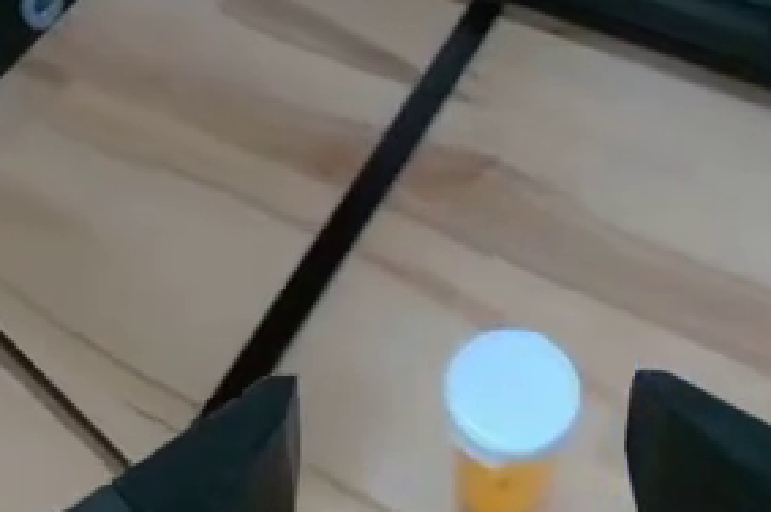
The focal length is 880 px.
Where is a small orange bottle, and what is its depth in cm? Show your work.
Pixel: (510, 420)
Edge pixels: (450, 434), (582, 413)
Apparent size = √((582 - 450)² + (434 - 413)²) = 134 px
Physical size ≈ 2.6 cm
Distance = focal length × physical size / apparent size = 880 × 2.6 / 134 = 17.1 cm
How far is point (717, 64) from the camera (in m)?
0.286
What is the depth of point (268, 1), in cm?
32.2
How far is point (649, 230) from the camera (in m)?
0.259
